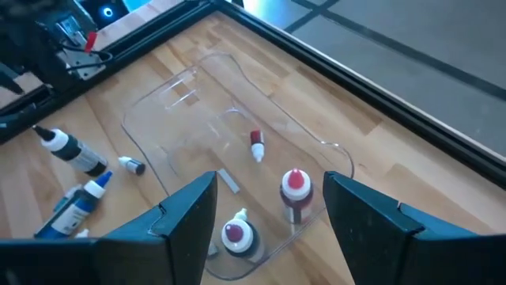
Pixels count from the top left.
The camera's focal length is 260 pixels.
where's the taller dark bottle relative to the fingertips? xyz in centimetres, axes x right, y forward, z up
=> (-26.4, 23.7, 1.2)
